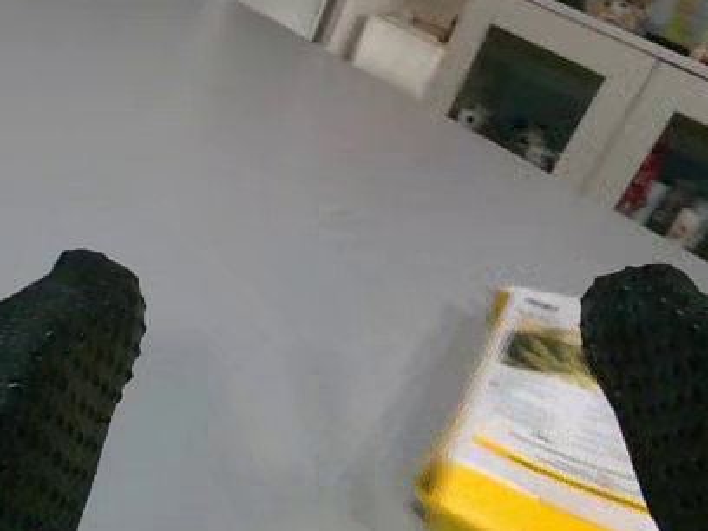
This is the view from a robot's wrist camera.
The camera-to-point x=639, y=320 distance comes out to 0.09 metres.
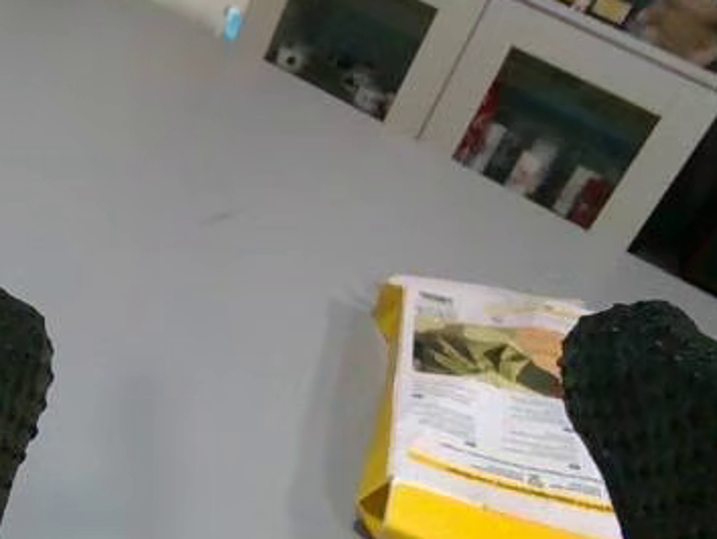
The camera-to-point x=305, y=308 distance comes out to 0.39 metres.
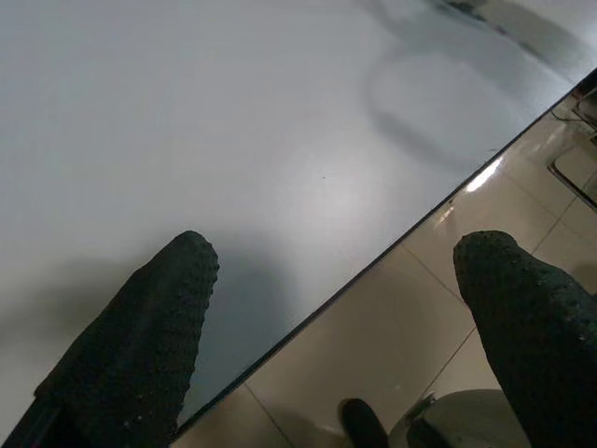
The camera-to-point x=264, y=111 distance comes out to 0.18 metres.
